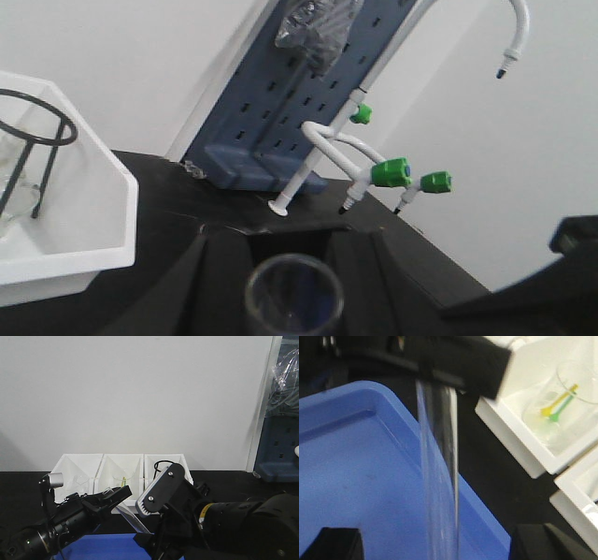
viewer distance to the surface at (392, 456)	42.7cm
viewer distance to the tray located at (299, 476)	37.7cm
viewer distance to the surface at (528, 467)	45.0cm
viewer distance to the surface at (457, 346)	13.3cm
viewer distance to the surface at (522, 405)	53.3cm
viewer distance to the surface at (485, 523)	37.5cm
true distance the tray located at (299, 476) to the surface at (547, 499)	31.8cm
estimated depth of the surface at (547, 499)	47.7cm
